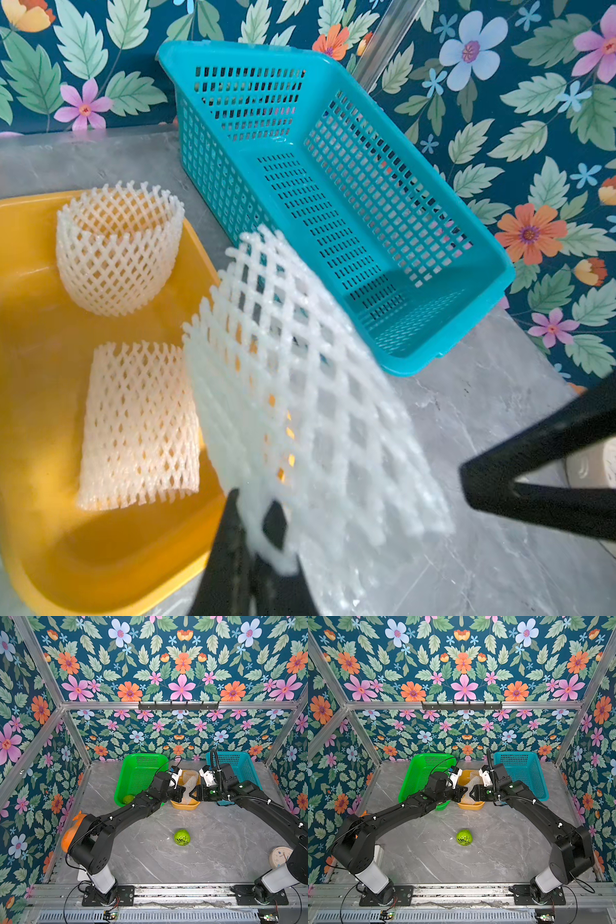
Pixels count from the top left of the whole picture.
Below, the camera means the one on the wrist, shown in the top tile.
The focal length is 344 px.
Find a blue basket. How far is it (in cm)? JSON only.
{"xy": [316, 186], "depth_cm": 48.4}
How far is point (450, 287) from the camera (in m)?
0.396
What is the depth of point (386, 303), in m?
0.422
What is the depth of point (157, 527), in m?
0.228
